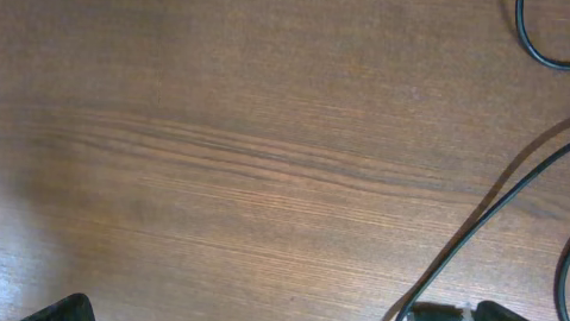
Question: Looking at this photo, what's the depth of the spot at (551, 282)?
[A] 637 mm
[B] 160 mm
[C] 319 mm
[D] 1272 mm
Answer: [C]

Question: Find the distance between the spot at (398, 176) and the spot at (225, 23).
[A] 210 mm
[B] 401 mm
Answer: [A]

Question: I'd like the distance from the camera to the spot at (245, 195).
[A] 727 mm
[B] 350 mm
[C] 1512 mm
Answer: [B]

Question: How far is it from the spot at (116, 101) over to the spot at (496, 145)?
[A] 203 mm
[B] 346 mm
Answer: [B]

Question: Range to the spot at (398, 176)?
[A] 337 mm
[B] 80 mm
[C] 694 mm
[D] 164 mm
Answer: [A]

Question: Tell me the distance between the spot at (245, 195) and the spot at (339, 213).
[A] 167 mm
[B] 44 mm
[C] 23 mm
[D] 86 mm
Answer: [D]

